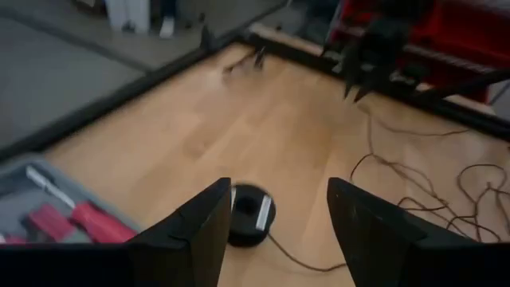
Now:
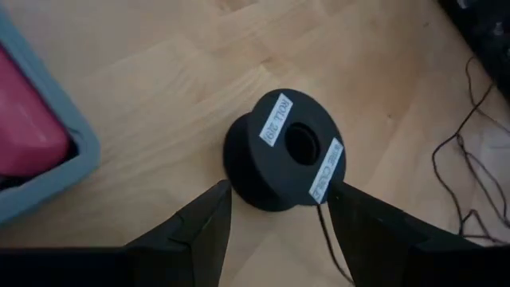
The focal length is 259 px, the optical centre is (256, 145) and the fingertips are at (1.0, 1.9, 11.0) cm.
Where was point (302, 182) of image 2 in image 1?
[251, 223]
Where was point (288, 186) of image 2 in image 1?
[246, 226]
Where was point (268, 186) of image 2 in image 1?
[234, 230]
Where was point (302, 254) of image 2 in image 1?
[276, 265]
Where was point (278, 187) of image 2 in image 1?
[242, 229]
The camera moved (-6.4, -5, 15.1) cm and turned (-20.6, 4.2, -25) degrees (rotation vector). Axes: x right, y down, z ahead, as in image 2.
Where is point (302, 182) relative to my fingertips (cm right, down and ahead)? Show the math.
Same point in image 1: (251, 223)
Lens distortion: small
Without the rotation = (251, 223) rotated by (20.6, -4.2, 25) degrees = (221, 117)
Parallax in x = 221 − 302 = -81 px
Pixels from centre = 221 − 256 = -35 px
Depth = (focal length × move right − pixels from centre × move ahead) / parallax = (259 × (-6.4) − (-35) × 15.1) / (-81) = (-1657.6 − (-528.5)) / (-81) = -1129.1 / (-81) = 13.9 cm
Right of the camera = (x − centre x) × depth / focal length = (302 − 256) × 13.9 / 259 = 2.5 cm
Down from the camera = (y − centre y) × depth / focal length = (182 − 145) × 13.9 / 259 = 2.0 cm
Offset = (right, down, depth) − fingertips = (2.5, 2.0, 13.9) − (1.0, 1.9, 11.0) = (1.5, 0.1, 2.9) cm
Between the fingers? no
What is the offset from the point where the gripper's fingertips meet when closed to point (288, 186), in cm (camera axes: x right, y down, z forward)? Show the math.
Same point in image 1: (246, 226)
Lens distortion: small
Without the rotation = (246, 226) rotated by (20.6, -4.2, 25) degrees = (215, 118)
Parallax in x = 215 − 288 = -73 px
Pixels from centre = 215 − 256 = -41 px
Depth = (focal length × move right − pixels from centre × move ahead) / parallax = (259 × (-6.4) − (-41) × 15.1) / (-73) = (-1657.6 − (-619.1)) / (-73) = -1038.5 / (-73) = 14.2 cm
Right of the camera = (x − centre x) × depth / focal length = (288 − 256) × 14.2 / 259 = 1.8 cm
Down from the camera = (y − centre y) × depth / focal length = (186 − 145) × 14.2 / 259 = 2.2 cm
Offset = (right, down, depth) − fingertips = (1.8, 2.2, 14.2) − (1.0, 1.9, 11.0) = (0.8, 0.3, 3.2) cm
Between the fingers? no
